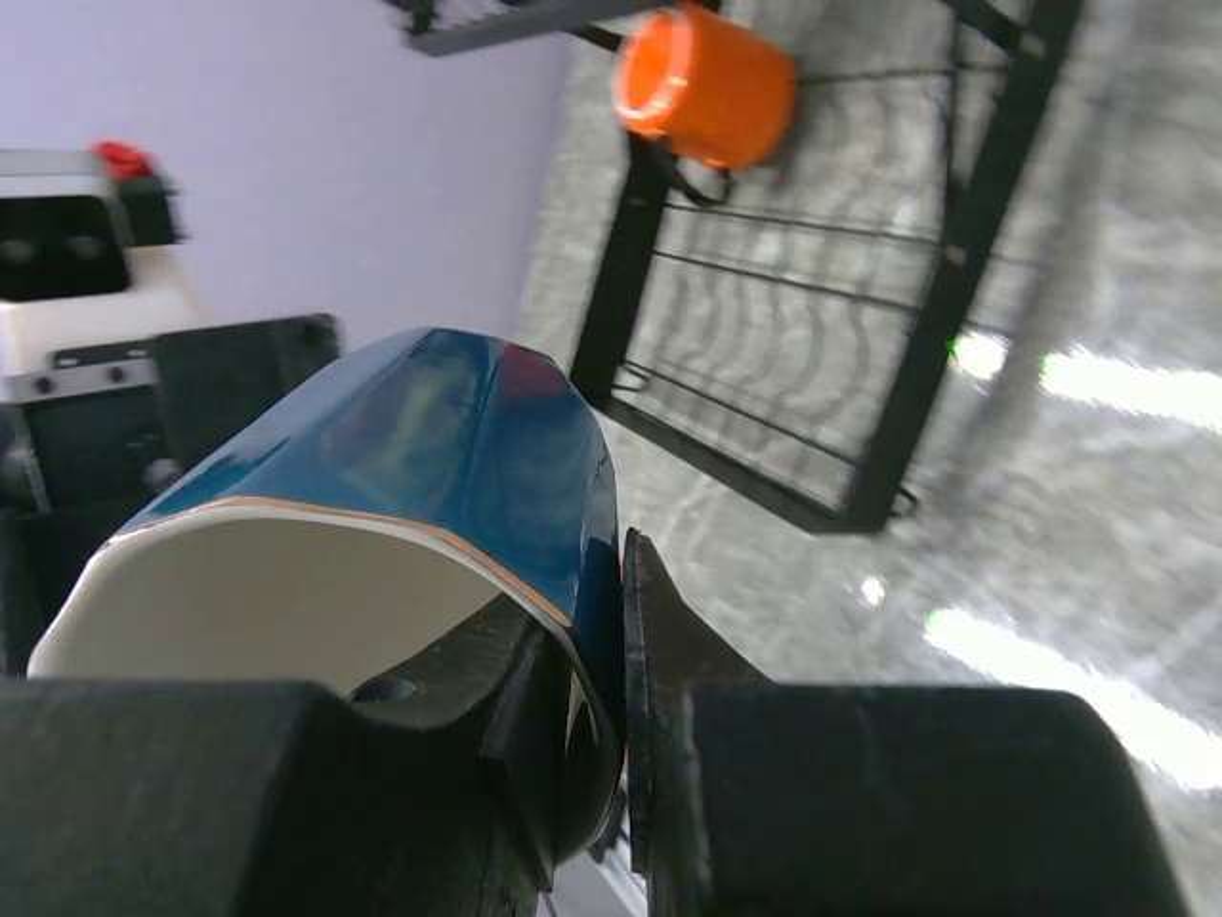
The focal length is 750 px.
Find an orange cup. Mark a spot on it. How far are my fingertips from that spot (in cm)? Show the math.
Where the fingertips would meet: pixel (598, 548), depth ≈ 14.9 cm
Orange cup: pixel (701, 85), depth ≈ 45.8 cm
Forward = object depth - fingertip depth = 45.8 - 14.9 = 30.9 cm
Right of the fingertips ≈ 5.2 cm
Down from the fingertips ≈ -24.6 cm
Straight-line distance = √(forward² + right² + down²) = √(30.9² + 5.2² + (-24.6)²) = 39.8 cm
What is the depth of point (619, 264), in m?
0.581
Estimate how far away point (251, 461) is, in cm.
10.2
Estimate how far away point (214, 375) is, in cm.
25.5
